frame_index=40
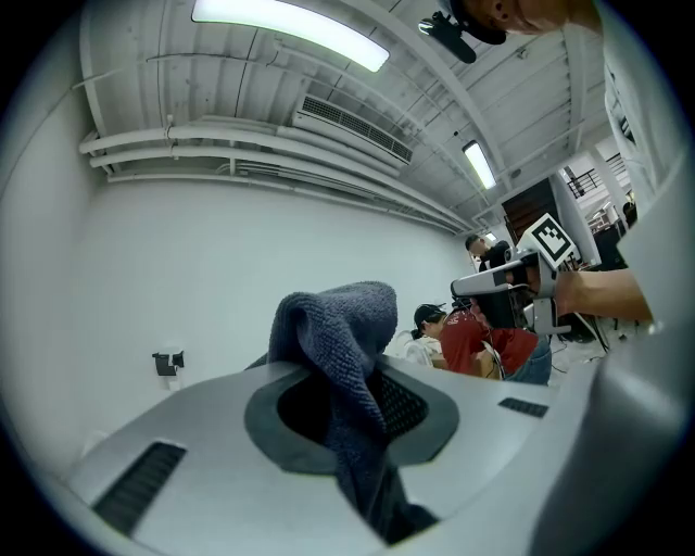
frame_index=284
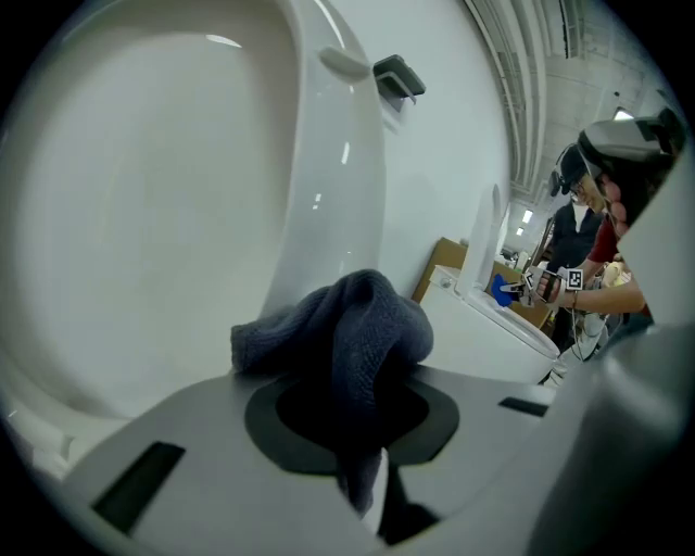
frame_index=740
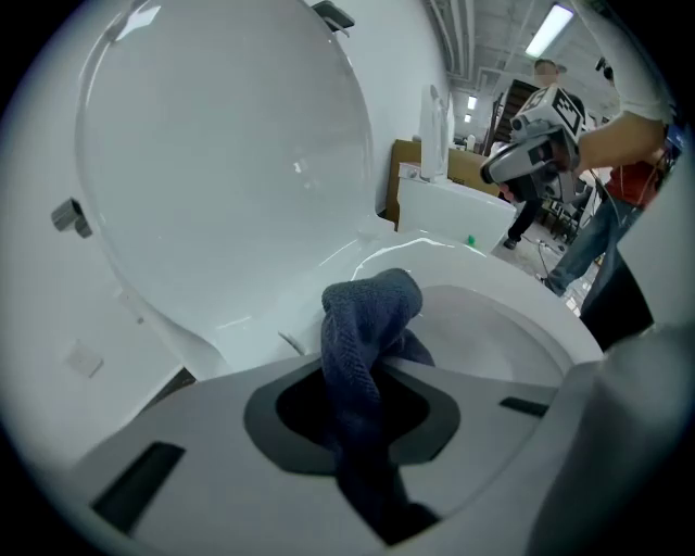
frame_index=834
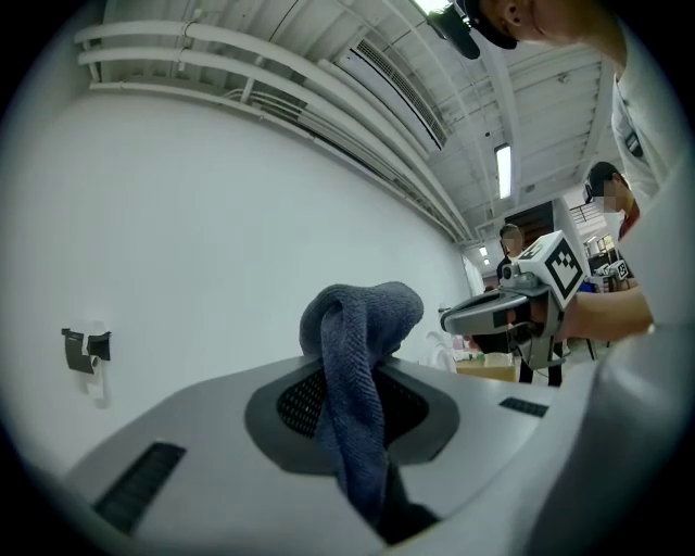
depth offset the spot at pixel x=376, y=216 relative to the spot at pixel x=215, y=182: 0.87 m
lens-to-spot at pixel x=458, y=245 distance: 3.99 m
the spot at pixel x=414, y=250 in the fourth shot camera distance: 1.87 m
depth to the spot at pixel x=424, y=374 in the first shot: 0.07 m
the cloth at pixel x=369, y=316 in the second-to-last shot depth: 0.08 m
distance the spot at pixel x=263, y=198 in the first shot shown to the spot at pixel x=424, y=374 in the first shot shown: 1.72 m
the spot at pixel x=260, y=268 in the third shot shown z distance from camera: 0.15 m
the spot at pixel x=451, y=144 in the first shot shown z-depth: 1.56 m
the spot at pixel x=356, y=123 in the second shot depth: 0.38 m
